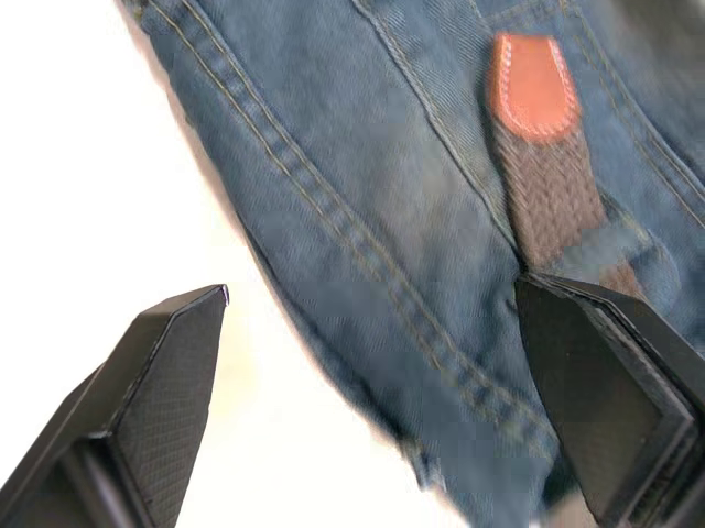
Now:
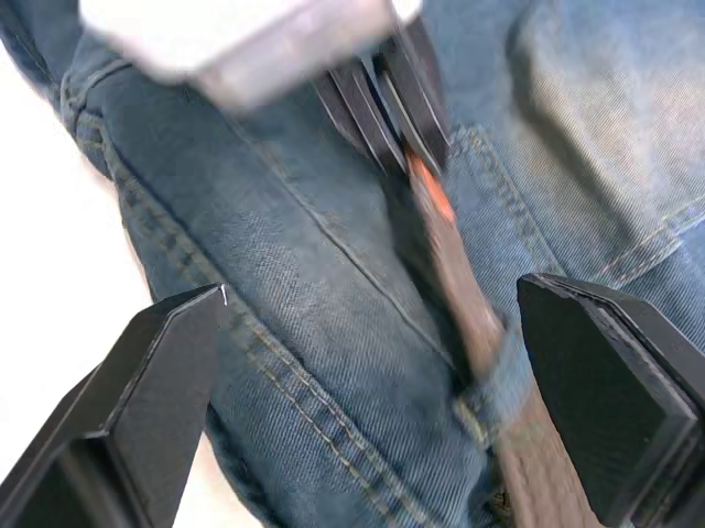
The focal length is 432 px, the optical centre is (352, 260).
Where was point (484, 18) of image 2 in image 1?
out of view
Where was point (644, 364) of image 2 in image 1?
on the gripper
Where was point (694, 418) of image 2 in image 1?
on the gripper
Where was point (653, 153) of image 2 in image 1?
out of view
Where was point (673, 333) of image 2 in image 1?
on the gripper
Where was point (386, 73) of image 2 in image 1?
out of view
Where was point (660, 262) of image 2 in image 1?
out of view
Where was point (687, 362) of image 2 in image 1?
on the gripper
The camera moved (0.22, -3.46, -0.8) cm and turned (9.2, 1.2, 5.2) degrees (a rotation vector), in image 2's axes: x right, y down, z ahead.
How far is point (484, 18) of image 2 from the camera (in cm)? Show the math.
Match in image 1: out of view, so can't triangulate
Depth by eye ~ 21.0 cm
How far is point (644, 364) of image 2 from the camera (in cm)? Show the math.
Match in image 1: it moves with the camera, so can't triangulate
Depth by eye ~ 6.4 cm
